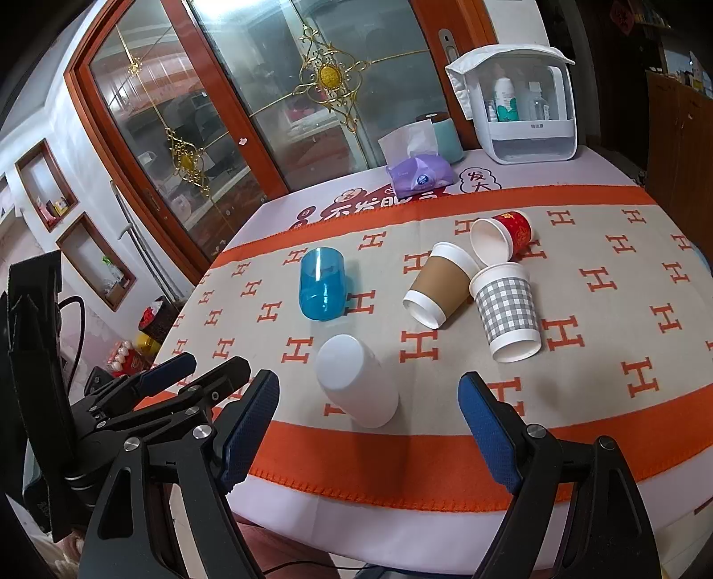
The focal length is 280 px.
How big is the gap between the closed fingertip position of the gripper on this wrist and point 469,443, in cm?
16.2

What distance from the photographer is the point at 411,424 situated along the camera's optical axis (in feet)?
0.84

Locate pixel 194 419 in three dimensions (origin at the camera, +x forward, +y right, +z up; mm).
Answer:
(93, -76, -49)

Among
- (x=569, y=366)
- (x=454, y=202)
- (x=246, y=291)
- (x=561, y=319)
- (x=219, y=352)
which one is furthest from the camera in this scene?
(x=246, y=291)

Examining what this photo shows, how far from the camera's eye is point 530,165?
1.681 feet

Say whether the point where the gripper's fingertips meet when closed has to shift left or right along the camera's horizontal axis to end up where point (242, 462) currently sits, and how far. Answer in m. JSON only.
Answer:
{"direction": "left", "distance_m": 0.043}

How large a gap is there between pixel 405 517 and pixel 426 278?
0.831ft

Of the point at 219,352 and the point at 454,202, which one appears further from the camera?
the point at 454,202

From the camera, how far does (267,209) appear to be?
861 millimetres

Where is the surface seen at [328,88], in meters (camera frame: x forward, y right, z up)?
(0.604, -0.118, 0.634)

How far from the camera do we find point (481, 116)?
1.569ft

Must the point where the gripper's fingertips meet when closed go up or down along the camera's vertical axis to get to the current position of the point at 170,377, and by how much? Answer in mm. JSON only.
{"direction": "down", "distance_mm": 19}

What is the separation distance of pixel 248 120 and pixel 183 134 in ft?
1.28

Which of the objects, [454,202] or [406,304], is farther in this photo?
[454,202]

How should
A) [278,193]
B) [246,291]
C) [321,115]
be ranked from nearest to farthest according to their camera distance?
1. [246,291]
2. [321,115]
3. [278,193]

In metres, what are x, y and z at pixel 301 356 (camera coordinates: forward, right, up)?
(0.368, -0.093, -0.069)

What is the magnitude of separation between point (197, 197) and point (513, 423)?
1622 mm

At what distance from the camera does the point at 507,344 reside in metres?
0.23

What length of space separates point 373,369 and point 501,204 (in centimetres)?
40.3

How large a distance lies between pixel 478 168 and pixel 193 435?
70.7 cm

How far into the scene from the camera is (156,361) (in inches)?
20.07

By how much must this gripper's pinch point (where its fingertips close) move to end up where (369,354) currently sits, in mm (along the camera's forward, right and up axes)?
(102, -1, -5)

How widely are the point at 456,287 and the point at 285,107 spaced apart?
79.7 cm

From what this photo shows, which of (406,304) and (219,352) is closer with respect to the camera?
(406,304)

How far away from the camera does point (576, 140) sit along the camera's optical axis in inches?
16.95

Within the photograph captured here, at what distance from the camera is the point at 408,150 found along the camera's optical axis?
1.729ft

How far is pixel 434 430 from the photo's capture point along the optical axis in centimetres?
24.4
